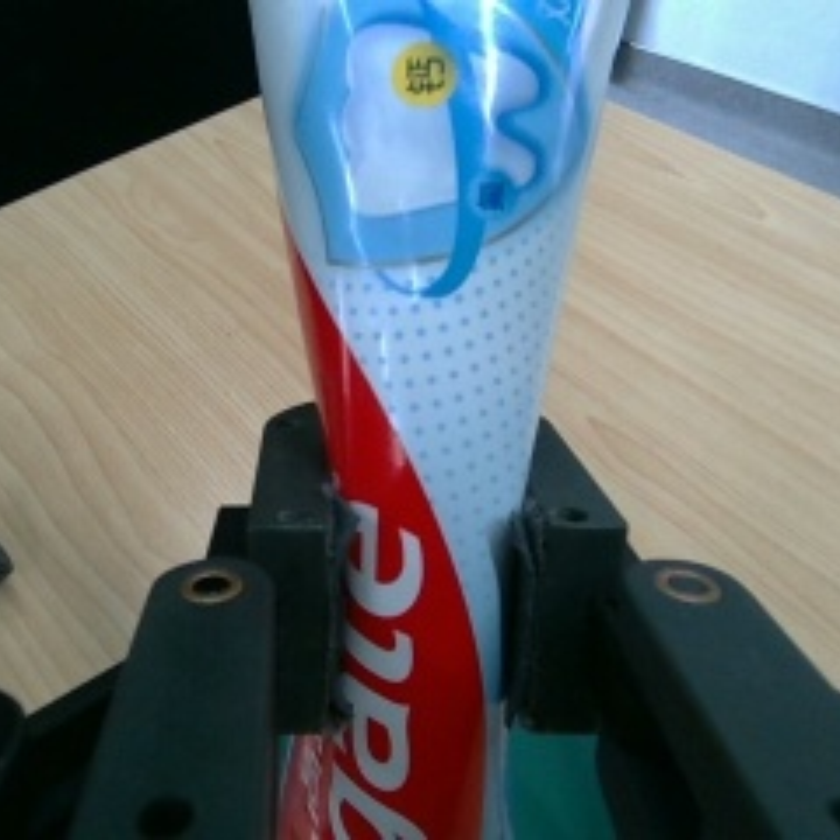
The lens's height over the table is 9.4 inches.
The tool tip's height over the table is 5.9 inches.
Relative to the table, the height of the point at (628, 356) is 0.0 inches.
